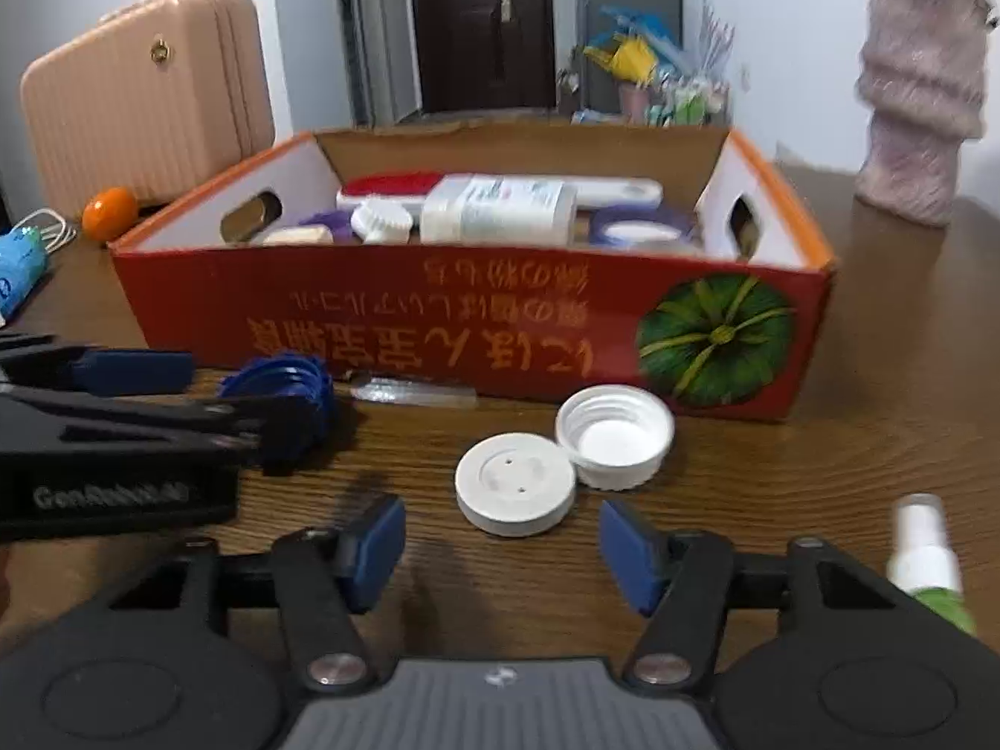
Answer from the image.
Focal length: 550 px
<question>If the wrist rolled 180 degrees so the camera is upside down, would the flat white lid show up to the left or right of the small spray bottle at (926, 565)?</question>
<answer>right</answer>
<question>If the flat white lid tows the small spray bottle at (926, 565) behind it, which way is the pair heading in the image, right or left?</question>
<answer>left</answer>
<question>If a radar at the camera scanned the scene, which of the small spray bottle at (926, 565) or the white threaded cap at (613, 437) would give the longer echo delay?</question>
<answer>the white threaded cap</answer>
